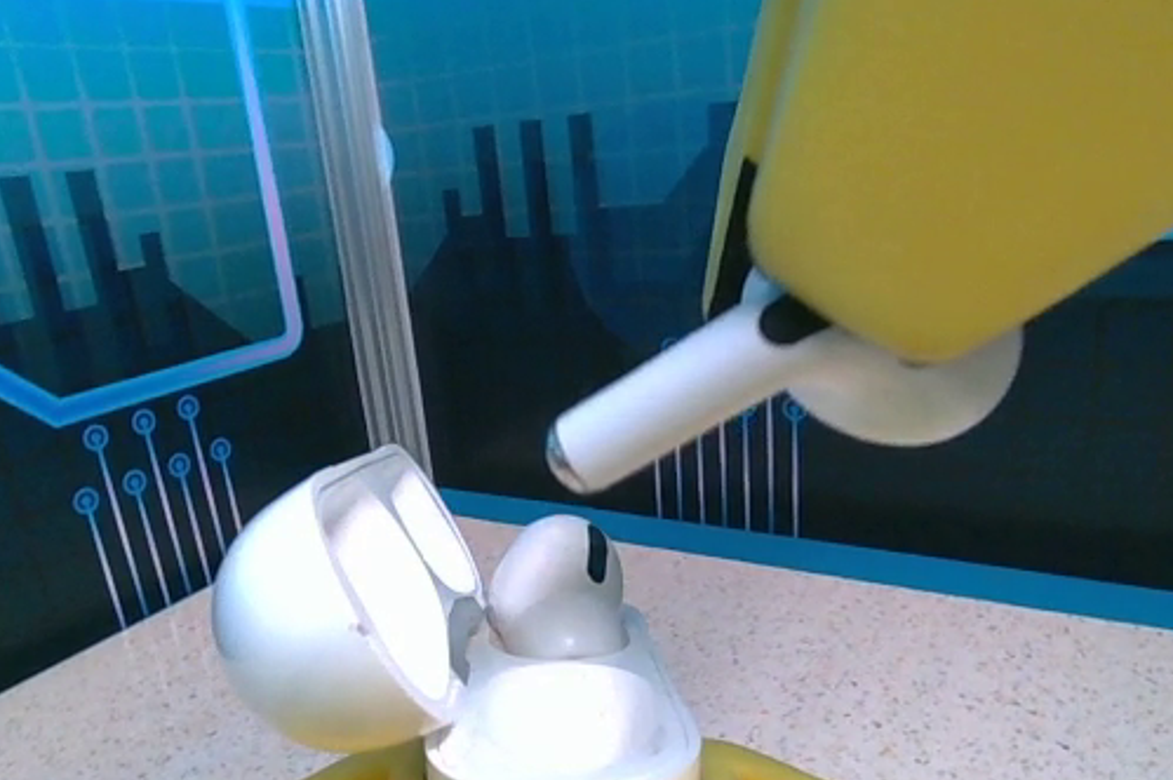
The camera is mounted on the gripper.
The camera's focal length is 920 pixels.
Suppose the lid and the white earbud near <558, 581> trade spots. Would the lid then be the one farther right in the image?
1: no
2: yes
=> 2
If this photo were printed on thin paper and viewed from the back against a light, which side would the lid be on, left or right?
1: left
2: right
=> 2
